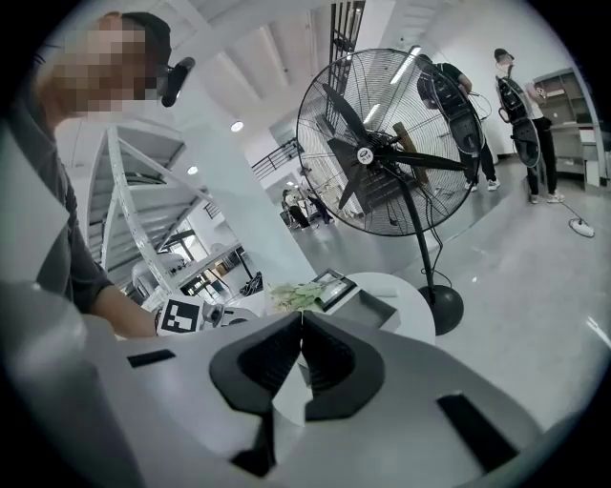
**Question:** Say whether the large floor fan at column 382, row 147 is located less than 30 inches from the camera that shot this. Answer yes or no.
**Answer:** Yes.

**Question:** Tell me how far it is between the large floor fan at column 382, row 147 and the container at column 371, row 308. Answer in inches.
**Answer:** 22 inches.

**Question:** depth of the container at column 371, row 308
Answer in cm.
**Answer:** 35 centimeters.

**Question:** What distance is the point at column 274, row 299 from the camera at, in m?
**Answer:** 0.40 meters.

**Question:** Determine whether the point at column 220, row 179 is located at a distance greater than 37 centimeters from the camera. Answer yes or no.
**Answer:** Yes.

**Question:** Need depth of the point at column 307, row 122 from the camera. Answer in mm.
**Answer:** 544 millimeters.

